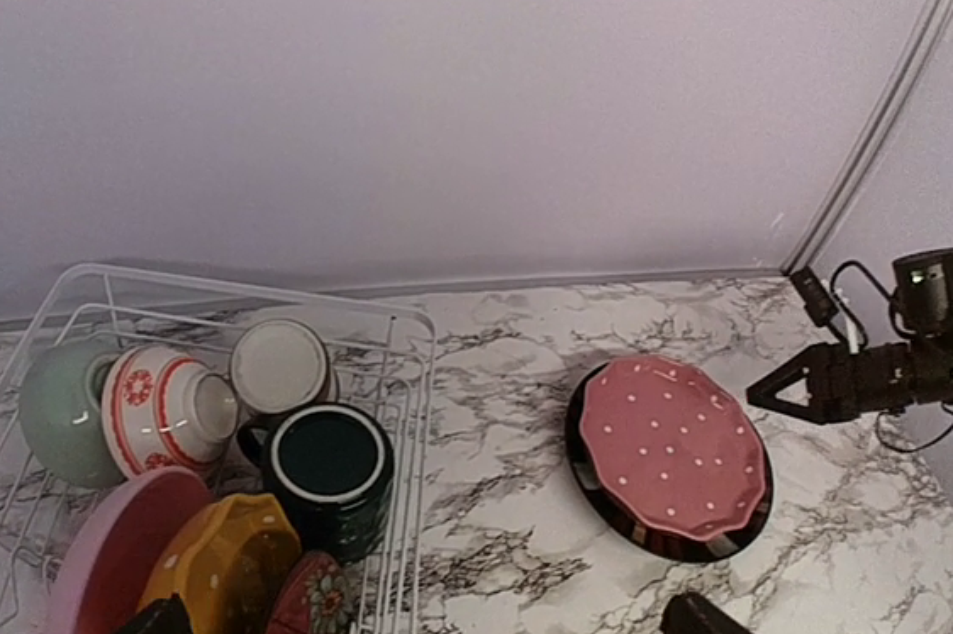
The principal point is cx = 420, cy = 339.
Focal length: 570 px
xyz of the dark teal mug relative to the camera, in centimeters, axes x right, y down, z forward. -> (-5.6, 7.2, 33.6)
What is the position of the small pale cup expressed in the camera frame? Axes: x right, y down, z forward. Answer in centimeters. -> (-9.2, 1.7, 37.3)
